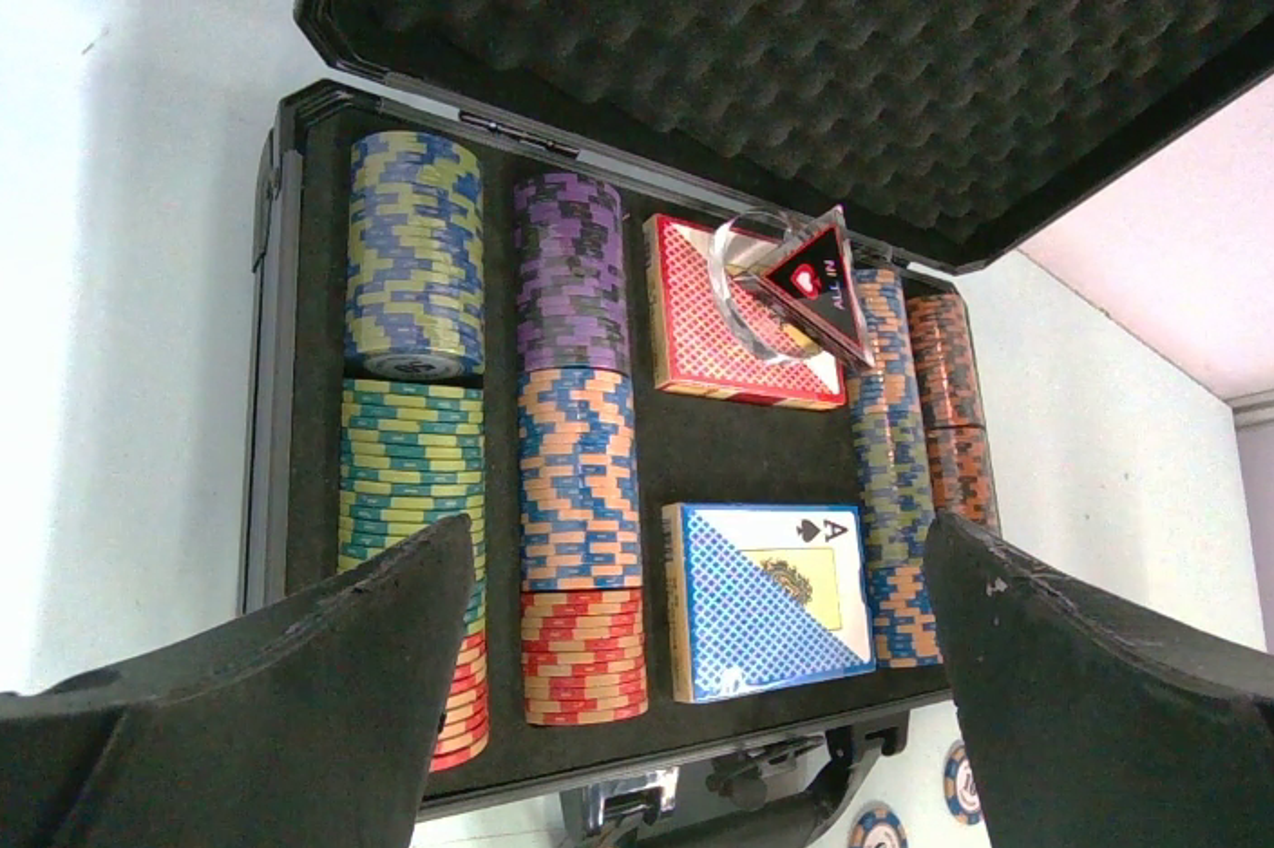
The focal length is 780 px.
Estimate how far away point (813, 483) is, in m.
0.317
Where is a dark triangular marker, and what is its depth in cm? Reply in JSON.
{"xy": [818, 281], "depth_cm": 30.8}
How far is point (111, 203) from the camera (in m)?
0.228
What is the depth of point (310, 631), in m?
0.089
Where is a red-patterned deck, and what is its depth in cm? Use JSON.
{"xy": [710, 337], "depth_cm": 28.8}
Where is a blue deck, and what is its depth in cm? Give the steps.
Position in the image: (766, 599)
Opposite edges: (759, 504), (776, 690)
Apparent size = sqrt((776 - 759)^2 + (690 - 504)^2) = 187 px
Real size ≈ 6.5 cm
Distance from the camera = focal length * real size / apparent size = 780 * 6.5 / 187 = 27.1 cm
